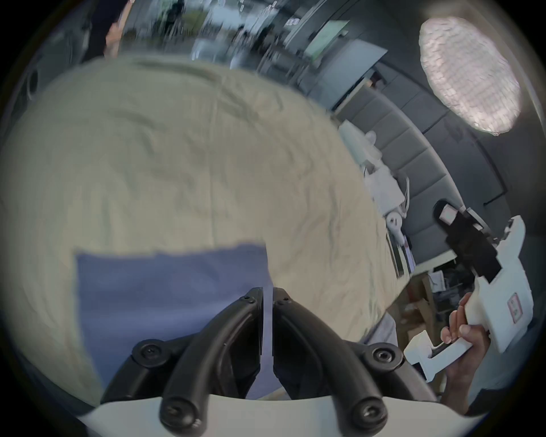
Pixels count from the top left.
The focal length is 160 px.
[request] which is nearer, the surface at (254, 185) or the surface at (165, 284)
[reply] the surface at (165, 284)
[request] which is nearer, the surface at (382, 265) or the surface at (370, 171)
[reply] the surface at (382, 265)
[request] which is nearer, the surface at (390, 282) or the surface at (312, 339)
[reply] the surface at (312, 339)
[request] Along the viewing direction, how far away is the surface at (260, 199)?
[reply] roughly 10.5 inches
